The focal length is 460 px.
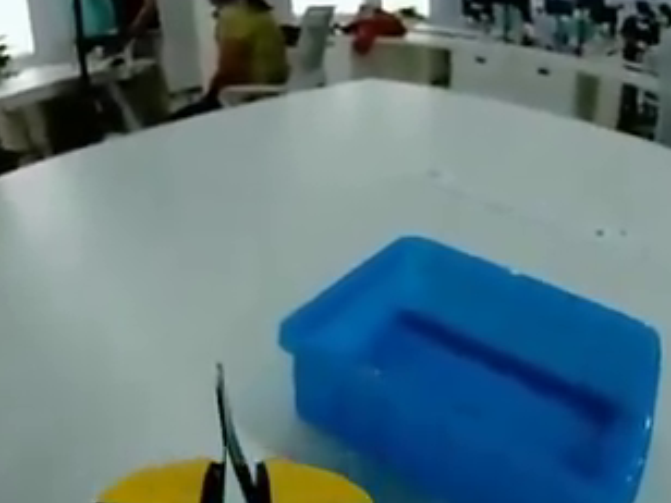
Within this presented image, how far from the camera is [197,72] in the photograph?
4509mm

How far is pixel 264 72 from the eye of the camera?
6.137 ft

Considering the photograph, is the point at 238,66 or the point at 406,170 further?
the point at 238,66

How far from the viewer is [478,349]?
0.860 feet

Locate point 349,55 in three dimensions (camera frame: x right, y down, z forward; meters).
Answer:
(0.139, -1.302, 2.910)

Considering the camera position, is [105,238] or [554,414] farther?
[105,238]

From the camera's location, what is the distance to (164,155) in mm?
587

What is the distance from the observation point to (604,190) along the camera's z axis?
0.510 meters

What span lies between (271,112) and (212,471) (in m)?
0.768

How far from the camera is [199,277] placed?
13.09 inches

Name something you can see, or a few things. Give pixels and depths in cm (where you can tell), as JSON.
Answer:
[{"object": "container", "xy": [480, 390], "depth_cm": 23.8}, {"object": "tweezers", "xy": [232, 464]}]

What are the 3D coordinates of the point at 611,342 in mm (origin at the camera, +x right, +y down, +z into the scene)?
(153, 49, 216)

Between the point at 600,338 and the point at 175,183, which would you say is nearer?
the point at 600,338

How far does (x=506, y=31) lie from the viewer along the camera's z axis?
4737 mm

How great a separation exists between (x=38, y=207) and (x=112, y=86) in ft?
6.062

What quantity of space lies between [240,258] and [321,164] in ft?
0.741

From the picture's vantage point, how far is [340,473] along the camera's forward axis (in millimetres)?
196

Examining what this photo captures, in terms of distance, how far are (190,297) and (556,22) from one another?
17.948 feet
